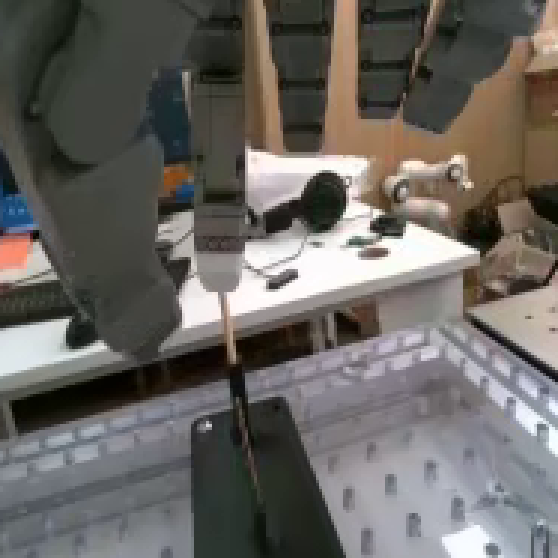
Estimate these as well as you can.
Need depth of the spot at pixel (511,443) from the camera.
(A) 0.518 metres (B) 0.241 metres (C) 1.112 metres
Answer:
(B) 0.241 metres
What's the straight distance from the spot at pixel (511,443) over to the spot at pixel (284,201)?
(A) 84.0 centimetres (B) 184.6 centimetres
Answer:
(A) 84.0 centimetres
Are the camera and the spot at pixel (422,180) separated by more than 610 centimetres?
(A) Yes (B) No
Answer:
(B) No
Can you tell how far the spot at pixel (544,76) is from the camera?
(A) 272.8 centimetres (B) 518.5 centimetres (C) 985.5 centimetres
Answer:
(A) 272.8 centimetres
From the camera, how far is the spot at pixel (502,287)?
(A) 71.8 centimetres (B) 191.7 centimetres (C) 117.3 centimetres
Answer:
(B) 191.7 centimetres
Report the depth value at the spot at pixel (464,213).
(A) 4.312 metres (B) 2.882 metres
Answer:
(B) 2.882 metres
